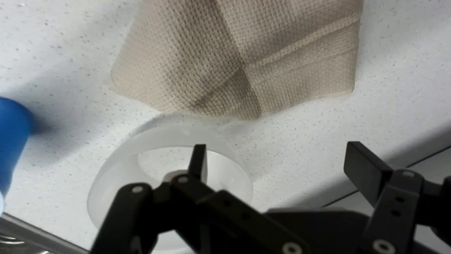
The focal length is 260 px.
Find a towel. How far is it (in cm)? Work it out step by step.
Position in the image: (239, 60)
Opposite edges: (115, 59), (356, 59)
Span in pixels = 356 - 115 = 241 px
Actual span: about 29.8 cm
Depth = focal length * actual span / span in pixels = 260 * 29.8 / 241 = 32.1 cm
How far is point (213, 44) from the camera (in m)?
0.282
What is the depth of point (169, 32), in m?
0.265
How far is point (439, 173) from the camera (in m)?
0.493
